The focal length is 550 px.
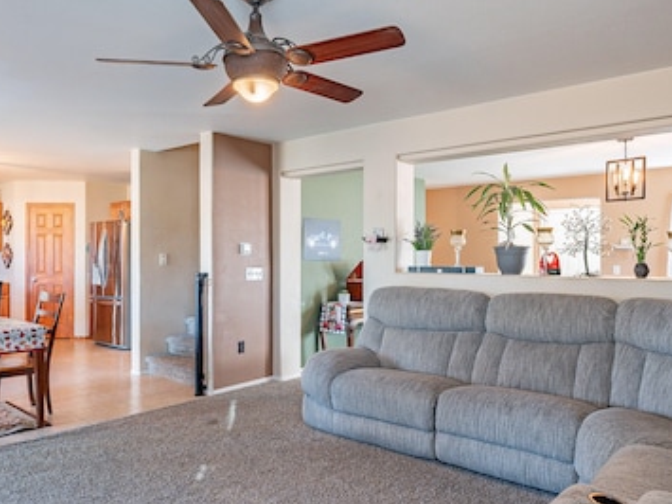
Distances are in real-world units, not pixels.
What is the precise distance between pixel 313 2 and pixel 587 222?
8.89 feet

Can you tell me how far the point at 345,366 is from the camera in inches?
155

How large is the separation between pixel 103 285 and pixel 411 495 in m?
5.88

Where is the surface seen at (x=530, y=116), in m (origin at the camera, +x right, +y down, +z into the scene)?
(1.38, -0.96, 4.01)

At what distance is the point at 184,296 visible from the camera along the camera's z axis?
21.1ft

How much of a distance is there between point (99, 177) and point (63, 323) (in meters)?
2.25

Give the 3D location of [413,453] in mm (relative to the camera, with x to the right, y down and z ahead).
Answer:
(472, 1249, 3438)

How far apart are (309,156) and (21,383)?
363cm

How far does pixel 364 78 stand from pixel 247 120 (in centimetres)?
141

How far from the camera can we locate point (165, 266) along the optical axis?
6249mm

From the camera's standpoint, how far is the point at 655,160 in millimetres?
6785

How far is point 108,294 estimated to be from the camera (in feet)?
24.3

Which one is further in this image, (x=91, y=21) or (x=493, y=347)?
(x=493, y=347)

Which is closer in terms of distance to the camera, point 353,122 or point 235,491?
point 235,491

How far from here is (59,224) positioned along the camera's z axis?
8102mm

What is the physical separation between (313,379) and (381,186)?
1818mm

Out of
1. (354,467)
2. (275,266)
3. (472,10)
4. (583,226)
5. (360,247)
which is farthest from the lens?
(360,247)

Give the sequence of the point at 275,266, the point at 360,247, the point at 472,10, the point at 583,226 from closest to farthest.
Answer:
the point at 472,10
the point at 583,226
the point at 275,266
the point at 360,247

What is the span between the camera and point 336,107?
4.22 meters

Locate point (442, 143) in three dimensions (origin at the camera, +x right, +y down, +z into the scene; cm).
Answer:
(84, -87, 446)

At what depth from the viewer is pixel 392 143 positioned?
474 centimetres

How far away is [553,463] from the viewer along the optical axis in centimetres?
293

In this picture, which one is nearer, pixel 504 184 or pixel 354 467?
pixel 354 467
